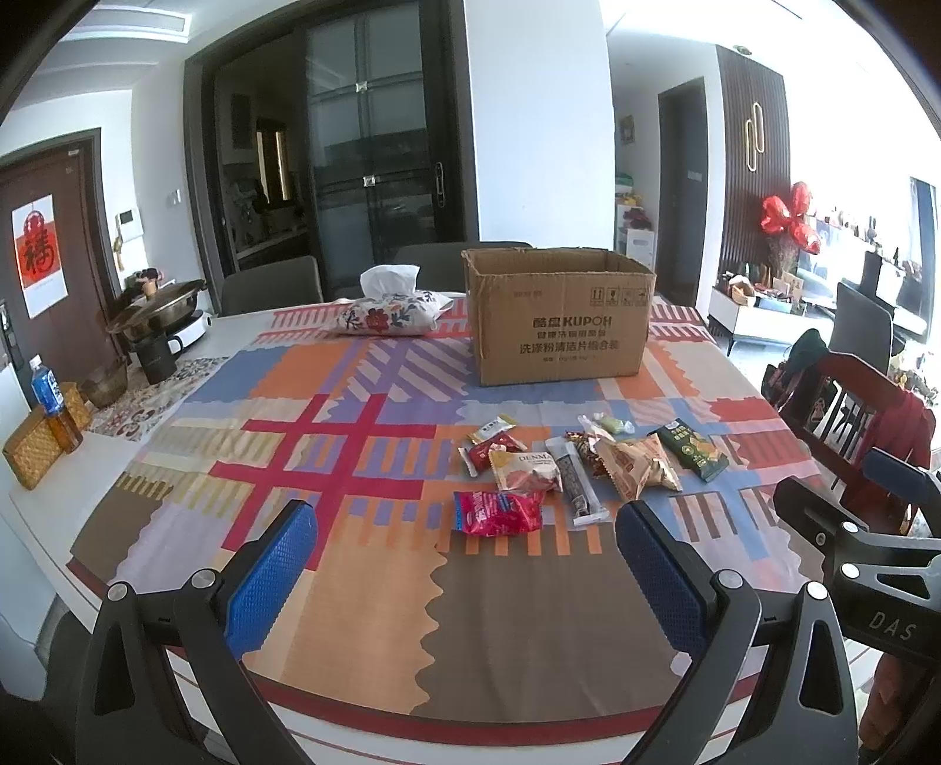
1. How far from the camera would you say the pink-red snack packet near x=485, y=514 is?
about 0.270 m
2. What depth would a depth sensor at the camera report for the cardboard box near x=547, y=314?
about 0.412 m
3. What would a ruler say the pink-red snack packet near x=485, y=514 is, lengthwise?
about 0.067 m
